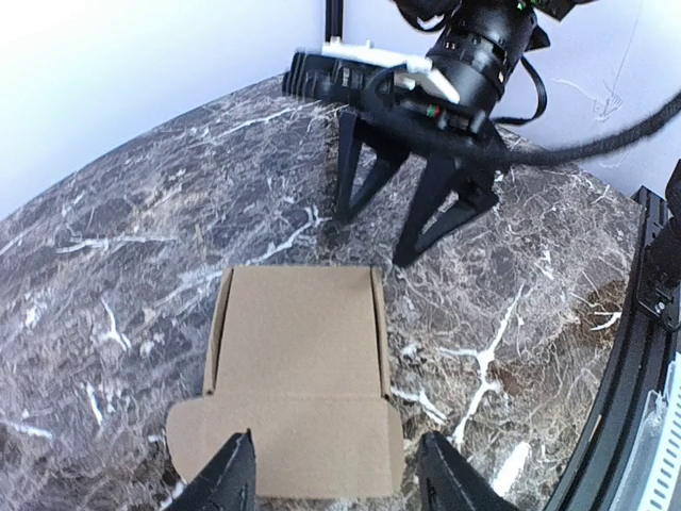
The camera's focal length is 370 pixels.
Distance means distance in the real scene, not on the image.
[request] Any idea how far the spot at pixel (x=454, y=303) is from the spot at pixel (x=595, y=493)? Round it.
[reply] 22 cm
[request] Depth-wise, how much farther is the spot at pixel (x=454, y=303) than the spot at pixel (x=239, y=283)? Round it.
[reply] 6 cm
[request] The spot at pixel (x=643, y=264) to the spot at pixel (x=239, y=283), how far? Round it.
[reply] 46 cm
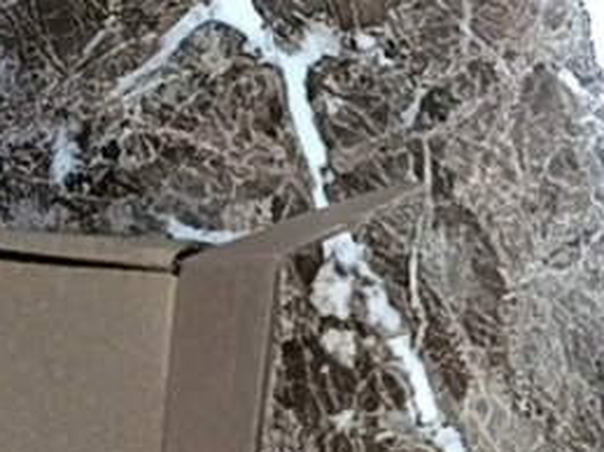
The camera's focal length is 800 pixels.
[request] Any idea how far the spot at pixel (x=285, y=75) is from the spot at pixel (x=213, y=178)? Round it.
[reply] 3 cm
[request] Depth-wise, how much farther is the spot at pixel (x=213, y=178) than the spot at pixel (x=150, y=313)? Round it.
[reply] 7 cm
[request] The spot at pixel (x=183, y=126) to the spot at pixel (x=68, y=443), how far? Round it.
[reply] 10 cm
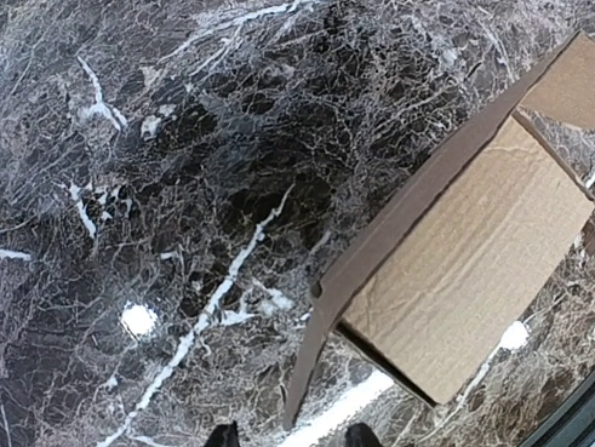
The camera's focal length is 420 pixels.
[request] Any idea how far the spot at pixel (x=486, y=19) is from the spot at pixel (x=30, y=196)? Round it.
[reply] 34 cm
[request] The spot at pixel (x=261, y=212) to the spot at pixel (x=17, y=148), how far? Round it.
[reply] 18 cm
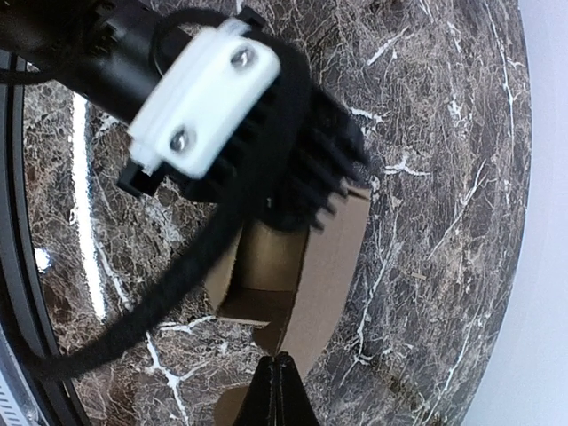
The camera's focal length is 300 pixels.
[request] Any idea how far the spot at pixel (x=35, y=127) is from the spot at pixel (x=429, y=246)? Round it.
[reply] 43 cm
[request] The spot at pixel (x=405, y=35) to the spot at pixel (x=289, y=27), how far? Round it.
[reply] 14 cm
